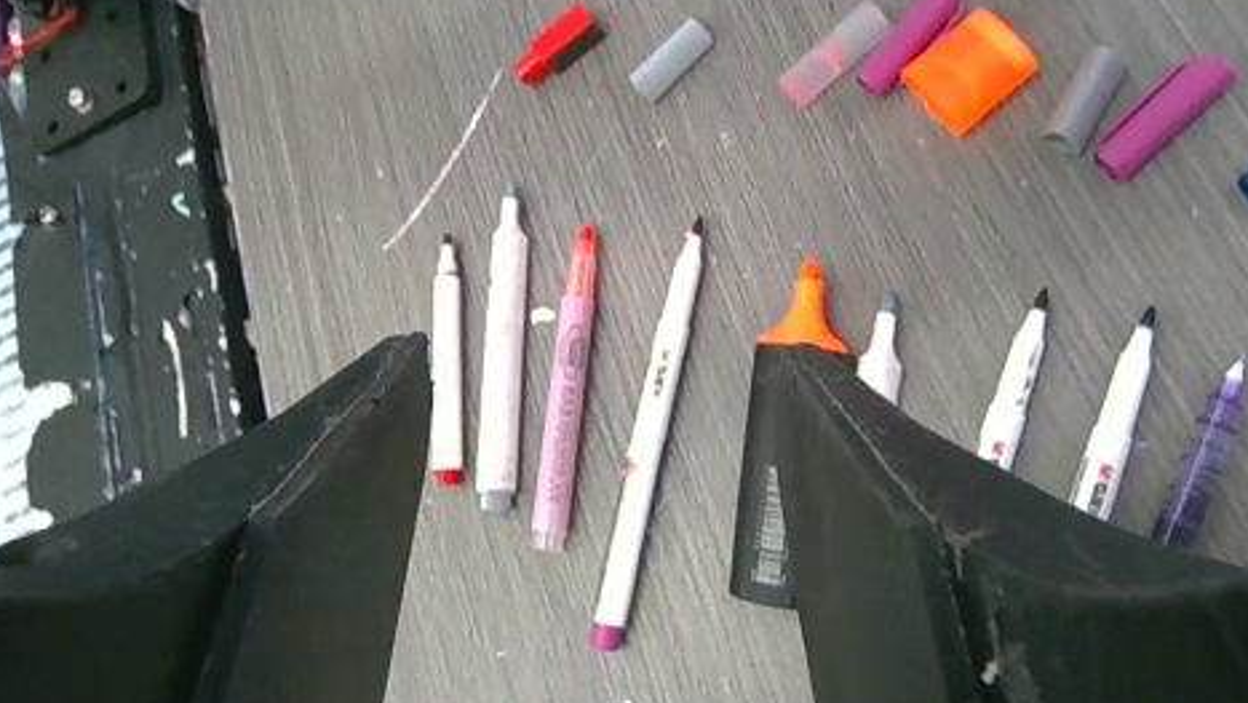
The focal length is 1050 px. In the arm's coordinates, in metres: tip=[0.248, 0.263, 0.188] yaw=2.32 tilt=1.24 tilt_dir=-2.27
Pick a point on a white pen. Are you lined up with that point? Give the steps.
White pen: at (642, 463)
Going straight down, the gripper lands at: (810, 491)
Error right in the image ≈ -0.050 m
Error up in the image ≈ 0.010 m
Image right, in the arm's axes = (cos(yaw), sin(yaw)) = (cos(2.32), sin(2.32)) = (-0.681, 0.732)
Image up, in the arm's axes = (-sin(yaw), cos(yaw)) = (-0.732, -0.681)
Move = error right × image right + error up × image up = -0.050 × (-0.681, 0.732) + 0.010 × (-0.732, -0.681) = (0.027, -0.043) m
Goal = tip + move = (0.248, 0.263) + (0.027, -0.043) = (0.275, 0.220) m
Distance to move = √(0.027² + (-0.043)²) = 0.051 m
Lined up (within 0.02 m)? 0.051 ≥ 0.02, so no
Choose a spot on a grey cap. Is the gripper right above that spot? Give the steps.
Grey cap: at (1075, 118)
Going straight down, the gripper lands at: (810, 491)
Error right in the image ≈ 0.085 m
Error up in the image ≈ 0.099 m
Image right, in the arm's axes = (cos(yaw), sin(yaw)) = (cos(2.32), sin(2.32)) = (-0.681, 0.732)
Image up, in the arm's axes = (-sin(yaw), cos(yaw)) = (-0.732, -0.681)
Move = error right × image right + error up × image up = 0.085 × (-0.681, 0.732) + 0.099 × (-0.732, -0.681) = (-0.130, -0.005) m
Goal = tip + move = (0.248, 0.263) + (-0.130, -0.005) = (0.118, 0.258) m
Distance to move = √((-0.130)² + (-0.005)²) = 0.130 m
Lined up (within 0.02 m)? 0.130 ≥ 0.02, so no
